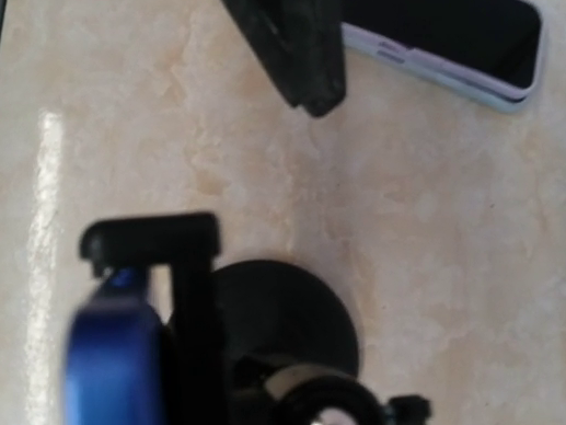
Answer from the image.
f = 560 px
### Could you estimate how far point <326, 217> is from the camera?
13.2 inches.

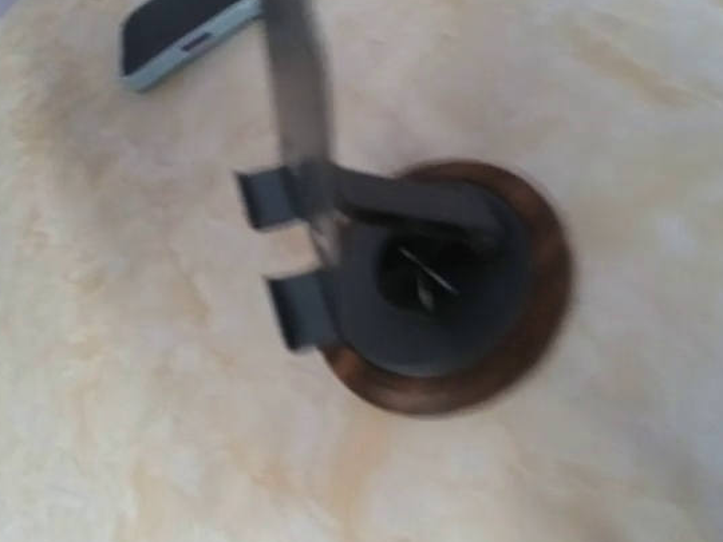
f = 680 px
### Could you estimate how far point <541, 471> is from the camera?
7.6 inches.

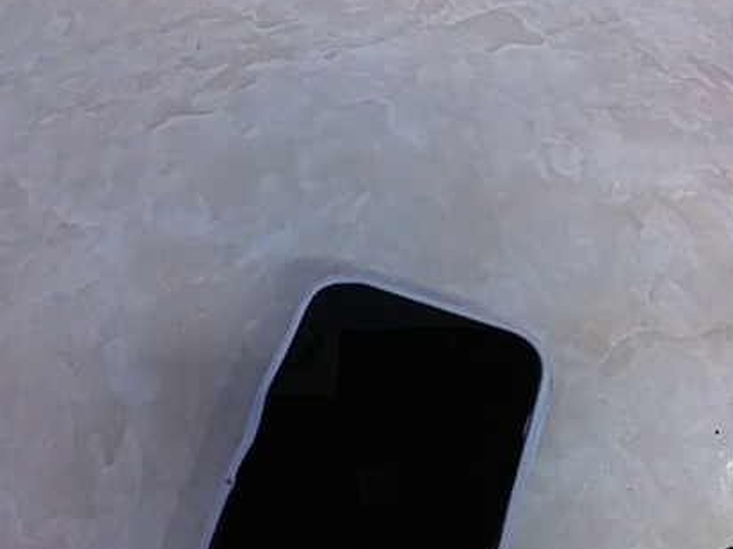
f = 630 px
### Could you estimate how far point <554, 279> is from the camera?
8.4 inches.

